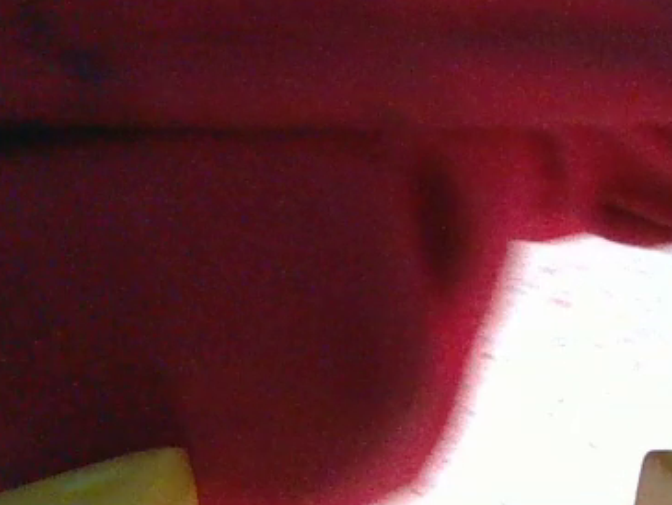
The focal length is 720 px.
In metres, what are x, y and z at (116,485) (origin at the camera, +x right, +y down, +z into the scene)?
(-0.024, 0.026, 0.083)

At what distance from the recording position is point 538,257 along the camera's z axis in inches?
9.62

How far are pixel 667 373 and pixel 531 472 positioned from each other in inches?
3.22

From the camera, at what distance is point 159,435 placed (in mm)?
109

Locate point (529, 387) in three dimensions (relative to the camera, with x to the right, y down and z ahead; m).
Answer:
(0.070, 0.048, 0.254)

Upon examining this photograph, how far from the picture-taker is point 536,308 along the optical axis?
0.25 m

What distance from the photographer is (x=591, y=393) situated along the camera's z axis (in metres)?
0.27

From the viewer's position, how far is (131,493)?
8.1 cm

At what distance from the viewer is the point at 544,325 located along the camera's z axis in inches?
9.91

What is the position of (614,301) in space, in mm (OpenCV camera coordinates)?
(107, 19, 269)

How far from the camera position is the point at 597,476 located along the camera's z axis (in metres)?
0.28

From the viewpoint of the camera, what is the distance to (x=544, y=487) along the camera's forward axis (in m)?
0.27

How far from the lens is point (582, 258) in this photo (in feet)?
0.84
